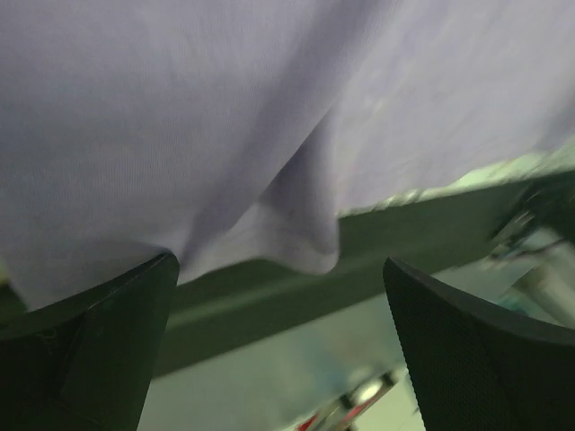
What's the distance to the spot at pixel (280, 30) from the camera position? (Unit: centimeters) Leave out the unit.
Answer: 10.3
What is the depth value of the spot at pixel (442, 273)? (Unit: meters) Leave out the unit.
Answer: 0.376
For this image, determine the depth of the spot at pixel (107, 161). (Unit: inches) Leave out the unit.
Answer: 4.2
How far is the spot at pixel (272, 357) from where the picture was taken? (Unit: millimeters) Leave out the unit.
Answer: 311
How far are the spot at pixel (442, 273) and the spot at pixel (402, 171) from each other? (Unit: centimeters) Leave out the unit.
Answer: 23.1
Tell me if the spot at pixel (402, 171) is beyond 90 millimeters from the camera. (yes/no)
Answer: yes
